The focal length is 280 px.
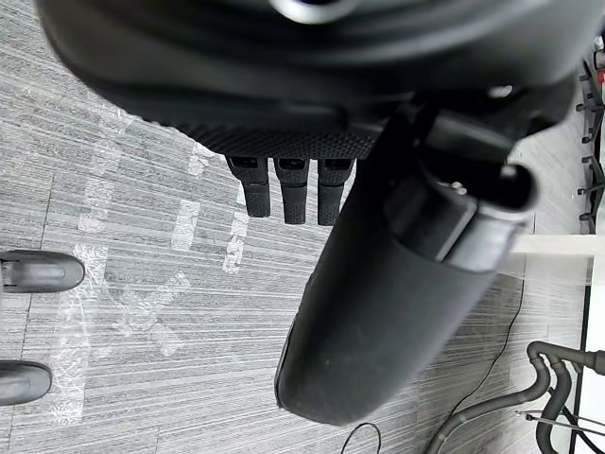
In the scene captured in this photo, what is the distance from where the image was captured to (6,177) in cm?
42.7

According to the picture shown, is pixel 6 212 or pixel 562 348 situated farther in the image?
pixel 562 348

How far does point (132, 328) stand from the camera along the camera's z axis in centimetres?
55.5

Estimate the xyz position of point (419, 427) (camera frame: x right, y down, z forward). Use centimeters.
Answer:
(40.9, 74.3, 111.9)

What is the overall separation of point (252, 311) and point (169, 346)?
7.54 inches

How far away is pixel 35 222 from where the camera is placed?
0.459 metres

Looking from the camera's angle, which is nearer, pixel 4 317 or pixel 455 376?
pixel 4 317

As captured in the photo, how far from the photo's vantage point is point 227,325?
66.5 centimetres

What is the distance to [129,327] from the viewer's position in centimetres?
55.2

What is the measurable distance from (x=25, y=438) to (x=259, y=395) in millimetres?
437

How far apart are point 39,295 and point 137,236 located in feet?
0.576

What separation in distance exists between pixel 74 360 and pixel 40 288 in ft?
0.481

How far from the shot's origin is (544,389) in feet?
3.109

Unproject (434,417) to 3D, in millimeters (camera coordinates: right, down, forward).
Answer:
(492, 736, 1175)

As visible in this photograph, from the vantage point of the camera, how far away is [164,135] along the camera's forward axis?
57.6 centimetres

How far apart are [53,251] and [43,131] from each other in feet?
0.647

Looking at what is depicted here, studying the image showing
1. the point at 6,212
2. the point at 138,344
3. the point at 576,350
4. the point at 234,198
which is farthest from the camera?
the point at 576,350

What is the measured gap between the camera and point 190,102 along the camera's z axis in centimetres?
4.8

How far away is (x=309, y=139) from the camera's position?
0.080 metres

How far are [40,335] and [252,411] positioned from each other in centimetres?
46.9

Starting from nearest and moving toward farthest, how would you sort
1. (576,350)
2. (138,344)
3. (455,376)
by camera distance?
(138,344)
(576,350)
(455,376)

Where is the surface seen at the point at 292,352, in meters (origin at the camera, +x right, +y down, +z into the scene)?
(-0.006, 0.026, 0.067)
